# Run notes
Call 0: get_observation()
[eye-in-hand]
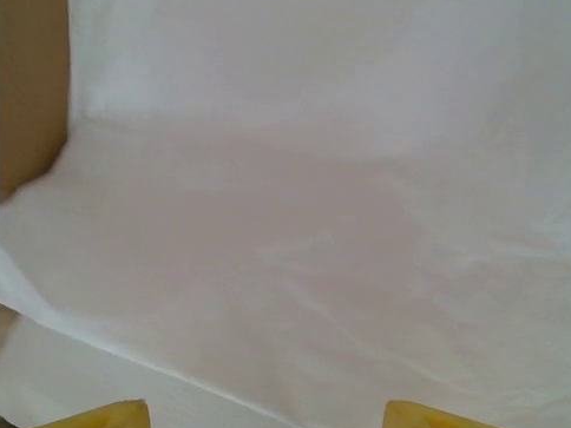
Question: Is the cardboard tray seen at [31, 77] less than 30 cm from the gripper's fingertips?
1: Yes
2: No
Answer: 1

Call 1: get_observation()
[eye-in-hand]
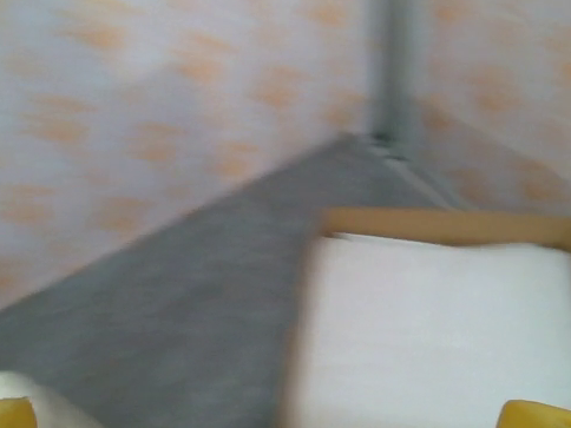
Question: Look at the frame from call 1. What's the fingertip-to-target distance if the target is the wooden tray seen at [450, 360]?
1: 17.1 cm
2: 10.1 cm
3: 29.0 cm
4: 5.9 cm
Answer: 3

